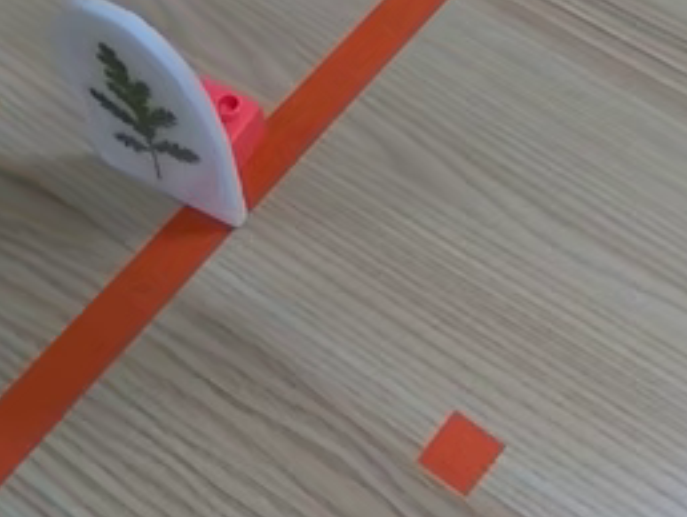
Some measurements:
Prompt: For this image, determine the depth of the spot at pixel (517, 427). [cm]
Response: 32.1 centimeters

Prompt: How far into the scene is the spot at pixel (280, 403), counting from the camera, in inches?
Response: 12.9 inches

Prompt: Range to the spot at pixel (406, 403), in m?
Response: 0.326 meters

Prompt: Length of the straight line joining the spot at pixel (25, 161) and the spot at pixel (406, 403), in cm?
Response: 15.7 centimeters

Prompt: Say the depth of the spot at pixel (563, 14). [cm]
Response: 39.2 centimeters

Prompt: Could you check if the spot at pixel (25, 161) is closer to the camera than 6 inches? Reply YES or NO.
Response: NO

